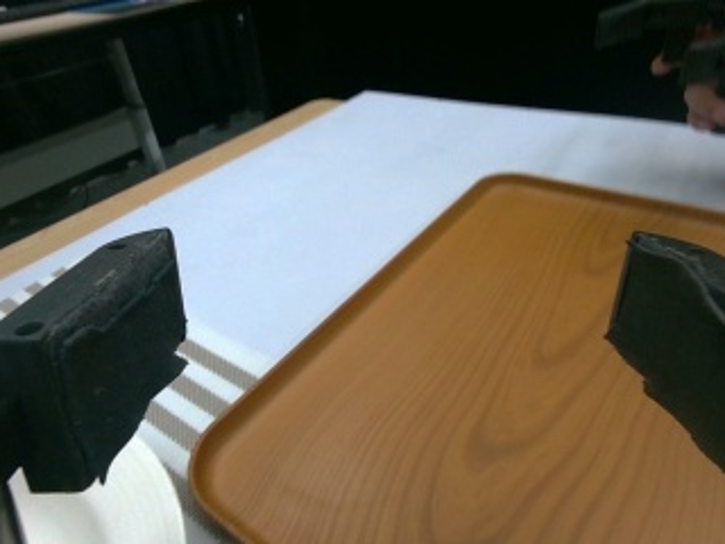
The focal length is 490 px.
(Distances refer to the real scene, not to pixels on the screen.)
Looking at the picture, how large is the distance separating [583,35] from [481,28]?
0.18 metres

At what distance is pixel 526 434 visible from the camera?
0.797ft

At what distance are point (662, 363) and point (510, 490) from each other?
0.16 meters

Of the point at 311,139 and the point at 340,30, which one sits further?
the point at 340,30

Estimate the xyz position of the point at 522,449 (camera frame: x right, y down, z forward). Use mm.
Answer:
(77, 86, 236)

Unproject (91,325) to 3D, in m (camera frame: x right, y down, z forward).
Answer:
(-0.038, 0.007, 0.069)

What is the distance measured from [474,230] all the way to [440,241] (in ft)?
0.11

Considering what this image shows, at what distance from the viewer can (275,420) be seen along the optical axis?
0.865 feet

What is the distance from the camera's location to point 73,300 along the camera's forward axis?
0.07 meters

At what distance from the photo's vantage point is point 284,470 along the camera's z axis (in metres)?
0.24

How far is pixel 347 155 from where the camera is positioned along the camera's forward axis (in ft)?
1.85

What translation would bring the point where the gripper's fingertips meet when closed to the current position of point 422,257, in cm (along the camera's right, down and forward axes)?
(3.6, -1.3, 26.5)

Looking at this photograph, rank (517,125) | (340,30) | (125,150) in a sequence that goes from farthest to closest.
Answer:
(125,150) → (340,30) → (517,125)

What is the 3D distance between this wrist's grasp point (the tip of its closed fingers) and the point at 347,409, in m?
0.17

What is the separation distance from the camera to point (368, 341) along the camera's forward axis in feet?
1.01

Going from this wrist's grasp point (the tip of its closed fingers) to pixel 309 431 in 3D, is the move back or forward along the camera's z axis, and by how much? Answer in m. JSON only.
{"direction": "forward", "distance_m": 0.144}

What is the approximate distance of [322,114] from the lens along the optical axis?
0.69 metres

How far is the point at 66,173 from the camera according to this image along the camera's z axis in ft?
5.40

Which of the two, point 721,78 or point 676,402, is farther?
point 721,78

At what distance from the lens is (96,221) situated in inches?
19.71

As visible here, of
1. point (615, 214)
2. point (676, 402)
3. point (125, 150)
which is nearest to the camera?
point (676, 402)

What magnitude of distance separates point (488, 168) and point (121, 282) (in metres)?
0.47

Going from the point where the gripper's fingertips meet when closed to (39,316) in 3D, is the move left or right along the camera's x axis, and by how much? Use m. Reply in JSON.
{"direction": "left", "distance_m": 0.053}

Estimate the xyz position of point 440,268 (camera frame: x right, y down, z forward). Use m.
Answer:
(0.058, -0.002, 0.364)

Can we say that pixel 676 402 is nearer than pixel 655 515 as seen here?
Yes

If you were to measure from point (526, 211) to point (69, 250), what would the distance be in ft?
1.32

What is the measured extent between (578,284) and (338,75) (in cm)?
88.4
